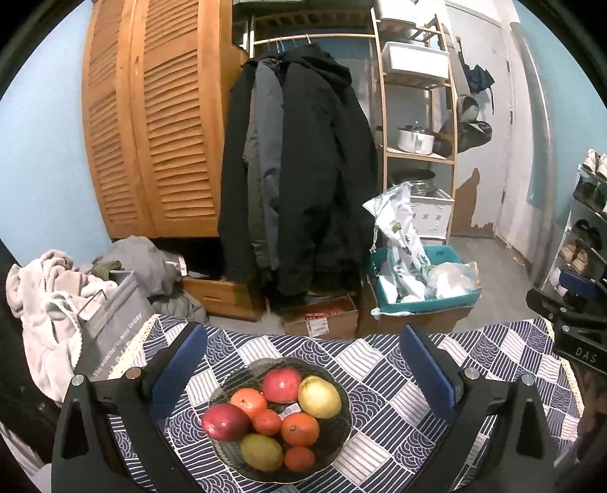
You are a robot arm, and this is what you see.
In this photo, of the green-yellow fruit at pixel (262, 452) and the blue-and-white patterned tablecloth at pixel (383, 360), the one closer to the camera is the green-yellow fruit.
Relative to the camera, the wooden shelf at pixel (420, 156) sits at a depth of 712 mm.
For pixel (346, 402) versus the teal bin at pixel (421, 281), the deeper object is the teal bin at pixel (421, 281).
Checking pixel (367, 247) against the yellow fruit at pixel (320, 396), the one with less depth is the yellow fruit at pixel (320, 396).
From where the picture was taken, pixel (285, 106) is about 518 mm away.
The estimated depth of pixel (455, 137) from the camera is 643 mm.
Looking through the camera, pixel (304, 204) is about 571 mm away.
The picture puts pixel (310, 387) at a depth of 318 mm.
